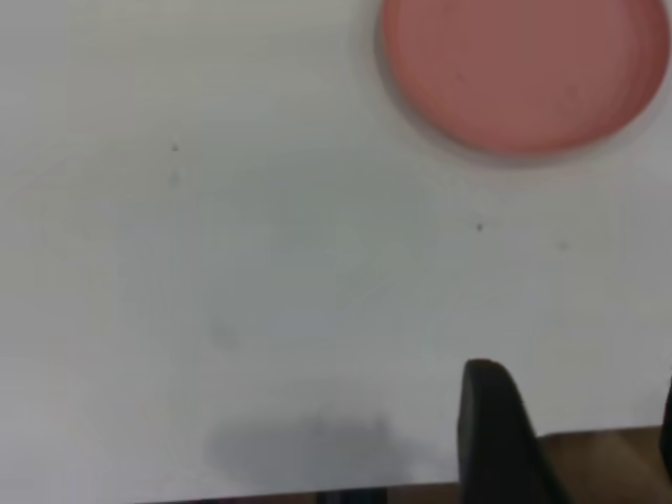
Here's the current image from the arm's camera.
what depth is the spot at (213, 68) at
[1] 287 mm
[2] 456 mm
[2]
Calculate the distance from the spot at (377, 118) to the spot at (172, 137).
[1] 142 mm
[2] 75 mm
[1]
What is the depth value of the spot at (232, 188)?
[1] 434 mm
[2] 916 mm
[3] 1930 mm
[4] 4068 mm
[1]
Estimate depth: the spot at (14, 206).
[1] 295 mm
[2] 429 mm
[2]
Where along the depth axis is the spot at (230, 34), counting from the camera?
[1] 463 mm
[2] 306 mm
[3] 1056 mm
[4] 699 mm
[1]
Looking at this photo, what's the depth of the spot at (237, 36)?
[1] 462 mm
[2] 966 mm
[1]
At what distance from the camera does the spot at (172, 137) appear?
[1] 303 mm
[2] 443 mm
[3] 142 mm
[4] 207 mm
[2]
